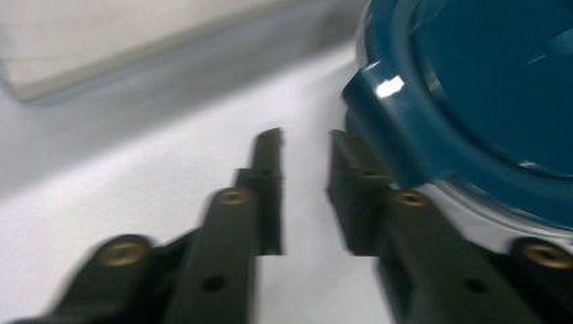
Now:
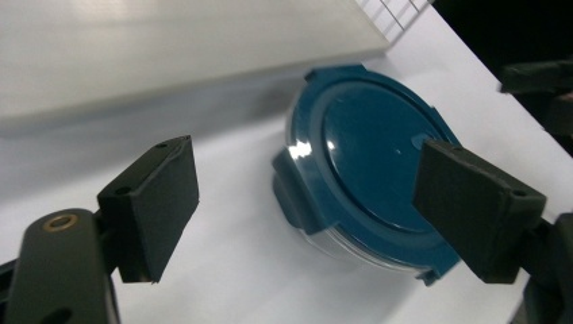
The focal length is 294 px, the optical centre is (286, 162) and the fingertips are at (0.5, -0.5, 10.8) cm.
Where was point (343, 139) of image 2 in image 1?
[444, 50]
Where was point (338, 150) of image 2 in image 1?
[438, 66]
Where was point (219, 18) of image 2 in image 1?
out of view
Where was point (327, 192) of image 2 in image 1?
[427, 126]
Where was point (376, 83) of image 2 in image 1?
out of view
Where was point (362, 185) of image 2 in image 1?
[481, 113]
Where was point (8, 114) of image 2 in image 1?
[36, 78]
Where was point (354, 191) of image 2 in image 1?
[468, 120]
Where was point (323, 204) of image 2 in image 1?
[423, 144]
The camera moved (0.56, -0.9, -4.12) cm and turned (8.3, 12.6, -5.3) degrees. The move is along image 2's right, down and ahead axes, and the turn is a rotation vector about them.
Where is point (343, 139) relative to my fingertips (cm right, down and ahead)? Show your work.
In image 1: (444, 50)
Lens distortion: small
Corrected for the turn = (444, 50) rotated by (-8.3, -12.6, 5.3) degrees = (371, 114)
Parallax in x = 371 - 343 = 28 px
Pixels from centre = 371 - 286 = 85 px
Depth = (focal length * move right - pixels from centre * move ahead) / parallax = (294 * 0.56 - 85 * (-4.12)) / 28 = (164.64 - (-350.2)) / 28 = 514.84 / 28 = 18.4 cm
Right of the camera = (x - centre x) * depth / focal length = (343 - 286) * 18.4 / 294 = 3.6 cm
Down from the camera = (y - centre y) * depth / focal length = (139 - 162) * 18.4 / 294 = -1.4 cm
From the fingertips = (right, down, depth) - fingertips = (3.6, -1.4, 18.4) - (0.5, -0.5, 10.8) = (3.1, -0.9, 7.6) cm
Between the fingers? no
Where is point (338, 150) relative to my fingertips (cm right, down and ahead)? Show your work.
In image 1: (438, 66)
Lens distortion: small
Corrected for the turn = (438, 66) rotated by (-8.3, -12.6, 5.3) degrees = (365, 127)
Parallax in x = 365 - 338 = 27 px
Pixels from centre = 365 - 286 = 79 px
Depth = (focal length * move right - pixels from centre * move ahead) / parallax = (294 * 0.56 - 79 * (-4.12)) / 27 = (164.64 - (-325.48)) / 27 = 490.12 / 27 = 18.2 cm
Right of the camera = (x - centre x) * depth / focal length = (338 - 286) * 18.2 / 294 = 3.2 cm
Down from the camera = (y - centre y) * depth / focal length = (150 - 162) * 18.2 / 294 = -0.7 cm
From the fingertips = (right, down, depth) - fingertips = (3.2, -0.7, 18.2) - (0.5, -0.5, 10.8) = (2.7, -0.2, 7.4) cm
Between the fingers? no
